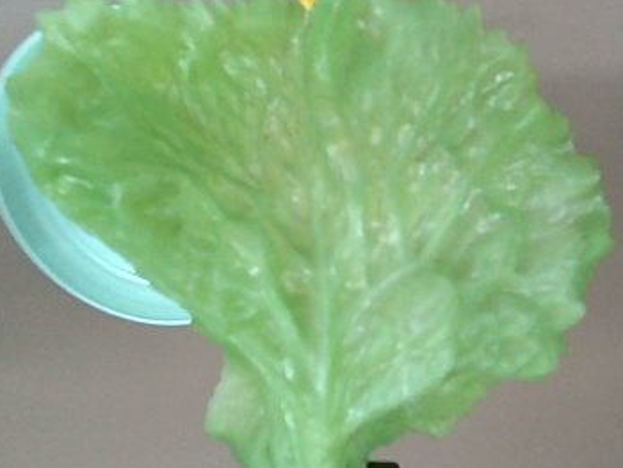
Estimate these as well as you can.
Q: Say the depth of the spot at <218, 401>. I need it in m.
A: 0.146 meters
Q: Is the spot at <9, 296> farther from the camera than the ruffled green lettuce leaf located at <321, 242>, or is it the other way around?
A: The spot at <9, 296>
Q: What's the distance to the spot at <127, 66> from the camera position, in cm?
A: 13.9 centimeters
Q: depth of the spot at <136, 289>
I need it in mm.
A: 475 millimeters
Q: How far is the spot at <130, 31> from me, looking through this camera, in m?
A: 0.141 meters
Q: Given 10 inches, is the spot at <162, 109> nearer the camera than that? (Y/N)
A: Y
